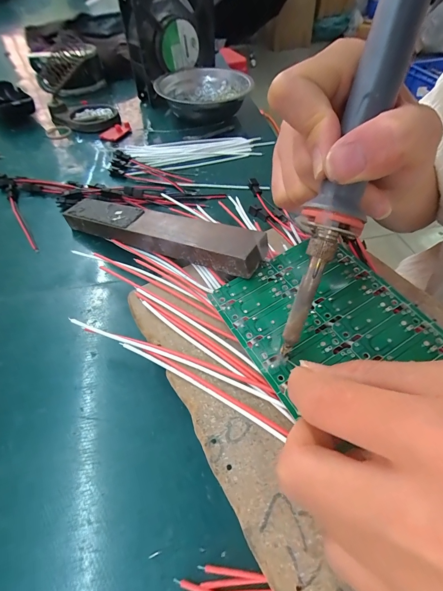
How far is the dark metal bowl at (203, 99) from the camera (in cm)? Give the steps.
Endpoints: (152, 84), (254, 84)
Actual size ≈ 14.0 cm
Size in the image = 254 - 152 = 102 px
Focal length ≈ 300 px
Depth = focal length * actual size / size in the image = 300 * 14.0 / 102 = 41.2 cm
